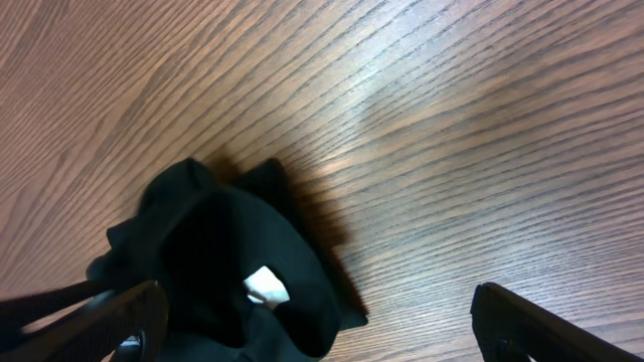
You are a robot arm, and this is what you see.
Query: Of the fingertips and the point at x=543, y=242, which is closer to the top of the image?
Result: the point at x=543, y=242
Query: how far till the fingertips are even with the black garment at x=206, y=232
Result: 10.1 centimeters
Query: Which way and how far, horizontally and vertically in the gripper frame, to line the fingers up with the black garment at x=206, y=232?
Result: 7.1 centimeters left, 4.5 centimeters down
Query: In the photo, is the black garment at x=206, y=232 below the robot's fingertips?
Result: no
